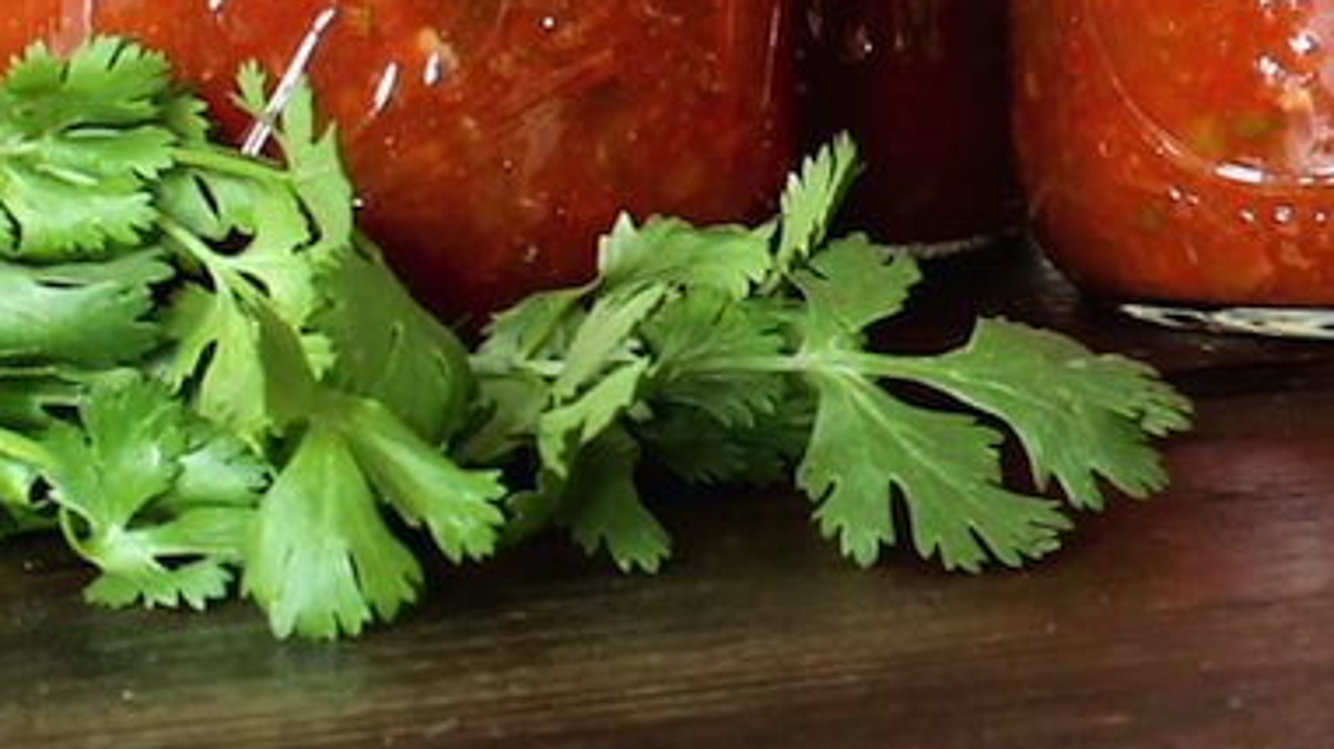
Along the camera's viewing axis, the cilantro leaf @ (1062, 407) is 59.9 cm out.
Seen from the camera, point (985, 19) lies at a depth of 69.0 cm.
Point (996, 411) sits 59.8 cm from the camera.
